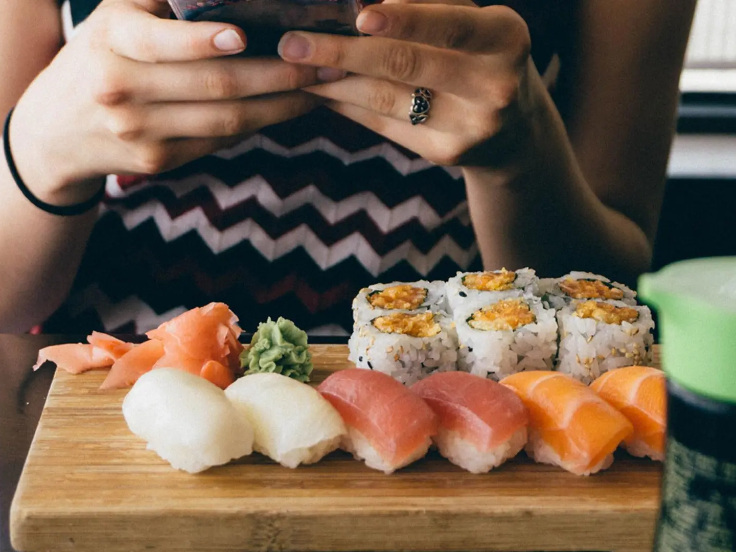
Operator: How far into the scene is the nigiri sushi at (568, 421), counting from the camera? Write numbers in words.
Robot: fifty-eight centimetres
